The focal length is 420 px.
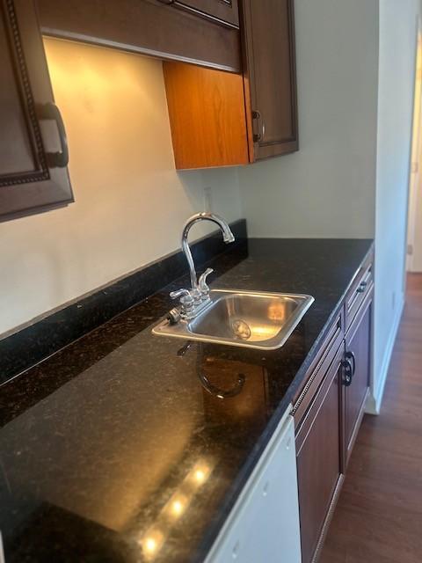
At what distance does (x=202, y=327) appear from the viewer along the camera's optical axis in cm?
142

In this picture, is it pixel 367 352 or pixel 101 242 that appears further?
pixel 367 352

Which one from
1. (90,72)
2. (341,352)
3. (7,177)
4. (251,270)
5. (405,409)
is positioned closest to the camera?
(7,177)

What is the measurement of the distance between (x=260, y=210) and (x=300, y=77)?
26.0 inches

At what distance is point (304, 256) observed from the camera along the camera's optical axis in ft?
6.27

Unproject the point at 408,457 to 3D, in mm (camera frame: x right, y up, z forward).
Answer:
(902, -806, 1904)

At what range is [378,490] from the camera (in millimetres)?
1751

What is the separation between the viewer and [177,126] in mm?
1668

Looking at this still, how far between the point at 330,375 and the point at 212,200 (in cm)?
103

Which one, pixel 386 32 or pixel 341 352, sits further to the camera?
pixel 386 32

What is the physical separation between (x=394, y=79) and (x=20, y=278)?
2083mm

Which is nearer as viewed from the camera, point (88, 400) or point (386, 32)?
point (88, 400)

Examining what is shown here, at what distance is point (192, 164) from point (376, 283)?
118cm

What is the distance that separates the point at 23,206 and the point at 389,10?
199 centimetres

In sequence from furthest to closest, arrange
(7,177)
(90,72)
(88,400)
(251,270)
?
1. (251,270)
2. (90,72)
3. (88,400)
4. (7,177)

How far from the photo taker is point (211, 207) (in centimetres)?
200

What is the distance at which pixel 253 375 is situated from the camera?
991 mm

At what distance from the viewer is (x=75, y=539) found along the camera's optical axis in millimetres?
608

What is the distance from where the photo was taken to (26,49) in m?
0.70

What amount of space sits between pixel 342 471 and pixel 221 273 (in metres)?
0.93

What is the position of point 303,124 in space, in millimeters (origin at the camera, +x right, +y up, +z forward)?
(446, 755, 2004)

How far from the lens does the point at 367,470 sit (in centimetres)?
186

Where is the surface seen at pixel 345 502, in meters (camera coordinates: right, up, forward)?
(0.55, -0.91, 1.71)
